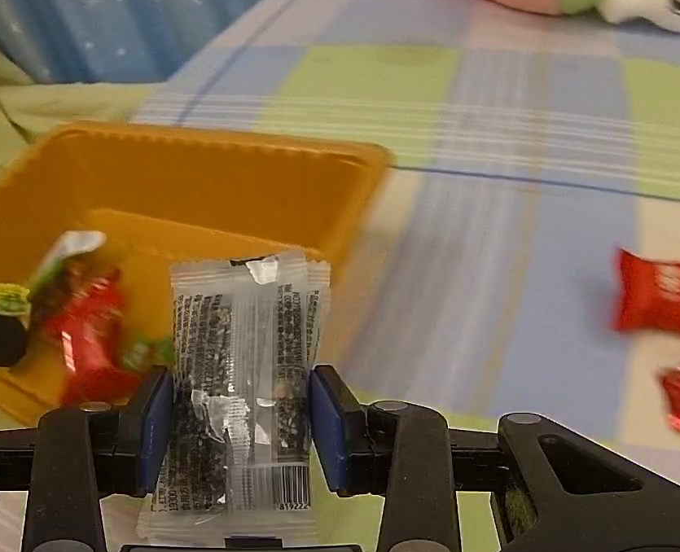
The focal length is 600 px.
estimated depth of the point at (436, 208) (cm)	38
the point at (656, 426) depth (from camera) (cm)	26
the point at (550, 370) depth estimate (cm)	29
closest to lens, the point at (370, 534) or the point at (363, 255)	point at (370, 534)
